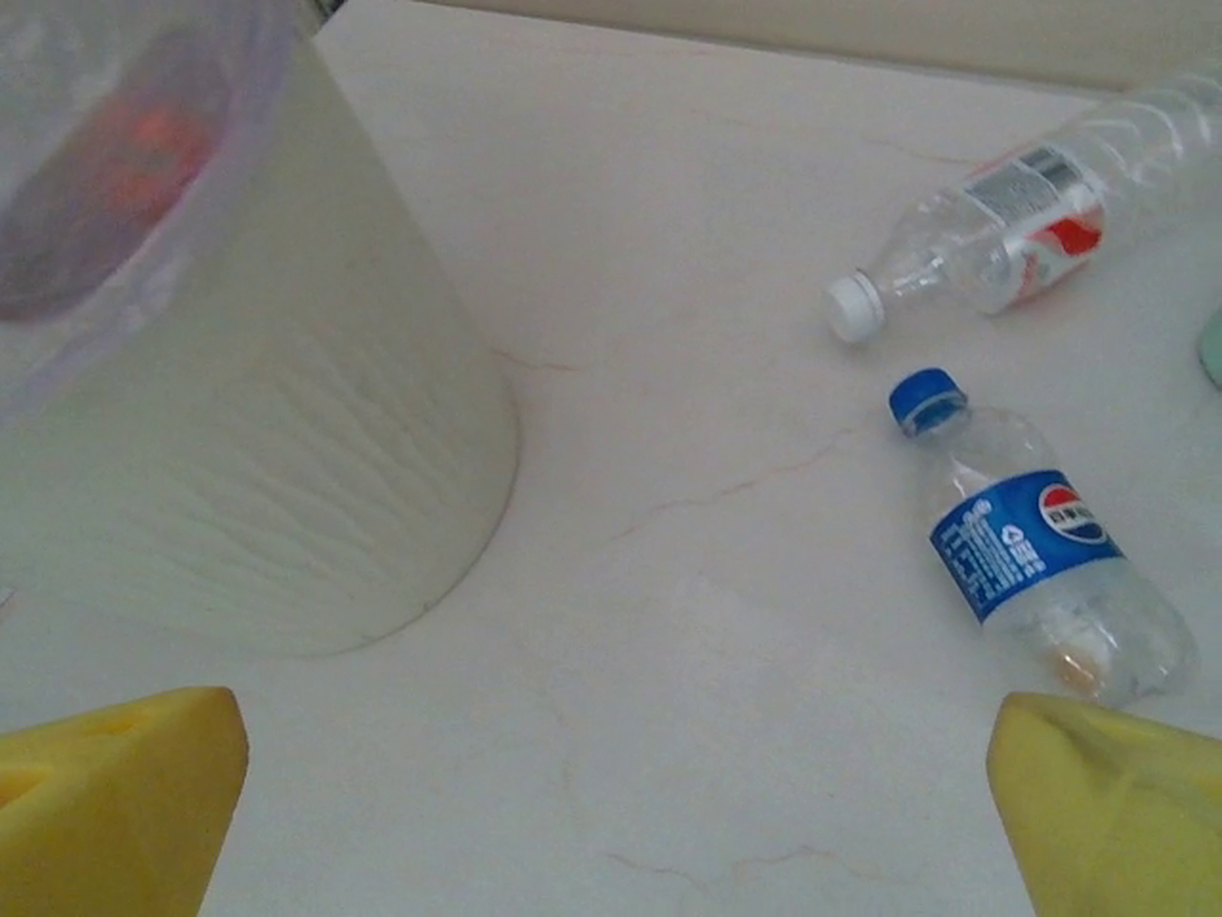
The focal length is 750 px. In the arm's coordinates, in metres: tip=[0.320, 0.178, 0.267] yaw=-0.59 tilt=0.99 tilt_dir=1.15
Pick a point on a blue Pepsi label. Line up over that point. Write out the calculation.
Blue Pepsi label: at (1024, 530)
Spot straight below the gripper: (767, 826)
Gap right in the image: about 0.109 m
Gap up in the image: about 0.096 m
Image right, in the arm's axes = (cos(yaw), sin(yaw)) = (cos(-0.59), sin(-0.59)) = (0.831, -0.556)
Image up, in the arm's axes = (-sin(yaw), cos(yaw)) = (0.556, 0.831)
Move = gap right * image right + gap up * image up = 0.109 * (0.831, -0.556) + 0.096 * (0.556, 0.831) = (0.144, 0.019) m
New position = tip + move = (0.320, 0.178) + (0.144, 0.019) = (0.464, 0.197) m
Distance to move = sqrt(0.144^2 + 0.019^2) = 0.145 m
Lined up to begin with (within 0.02 m)? 0.145 >= 0.02, so no
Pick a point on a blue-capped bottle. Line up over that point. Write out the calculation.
Blue-capped bottle: at (1051, 587)
Spot straight below the gripper: (767, 826)
Gap right in the image: about 0.112 m
Gap up in the image: about 0.073 m
Image right, in the arm's axes = (cos(yaw), sin(yaw)) = (cos(-0.59), sin(-0.59)) = (0.831, -0.556)
Image up, in the arm's axes = (-sin(yaw), cos(yaw)) = (0.556, 0.831)
Move = gap right * image right + gap up * image up = 0.112 * (0.831, -0.556) + 0.073 * (0.556, 0.831) = (0.134, -0.002) m
New position = tip + move = (0.320, 0.178) + (0.134, -0.002) = (0.454, 0.176) m
Distance to move = sqrt(0.134^2 + (-0.002)^2) = 0.134 m
Lined up to begin with (within 0.02 m)? 0.134 >= 0.02, so no
